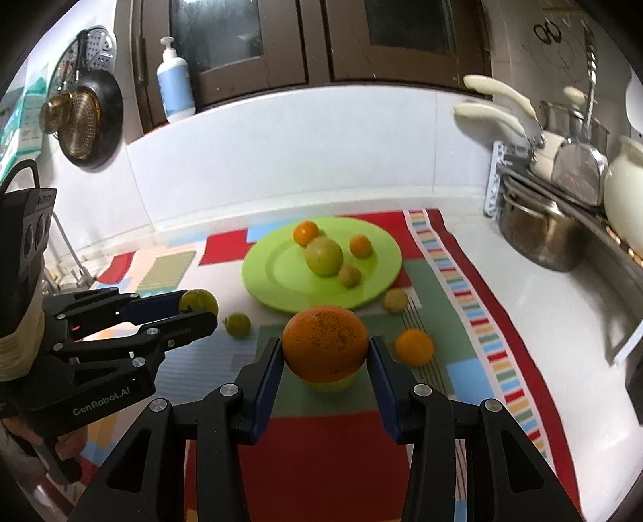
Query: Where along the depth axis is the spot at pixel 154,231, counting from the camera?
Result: That's 443 mm.
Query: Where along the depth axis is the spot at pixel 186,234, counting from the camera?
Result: That's 442 mm.
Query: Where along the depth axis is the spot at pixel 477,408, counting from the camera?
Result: That's 65 mm.
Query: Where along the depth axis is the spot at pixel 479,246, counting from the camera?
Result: That's 358 mm.
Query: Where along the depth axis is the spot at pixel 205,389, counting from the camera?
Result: That's 211 mm.
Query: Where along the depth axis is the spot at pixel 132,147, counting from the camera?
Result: That's 324 mm.
